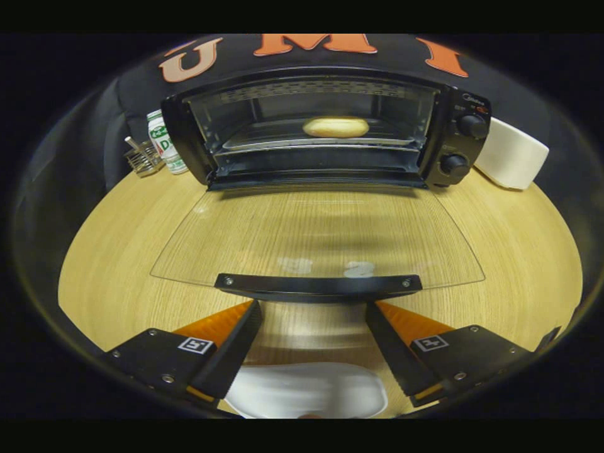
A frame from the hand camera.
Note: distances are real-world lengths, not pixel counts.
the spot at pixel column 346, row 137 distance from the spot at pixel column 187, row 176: 29.5 centimetres
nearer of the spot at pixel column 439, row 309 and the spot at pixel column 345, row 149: the spot at pixel column 439, row 309
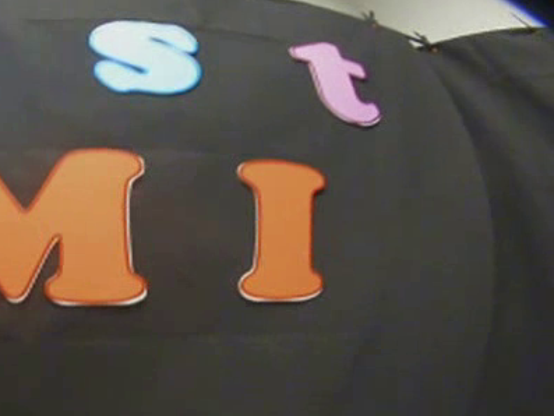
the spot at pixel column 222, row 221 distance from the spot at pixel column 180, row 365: 26.2 centimetres
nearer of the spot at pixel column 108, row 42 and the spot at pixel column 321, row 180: the spot at pixel column 108, row 42
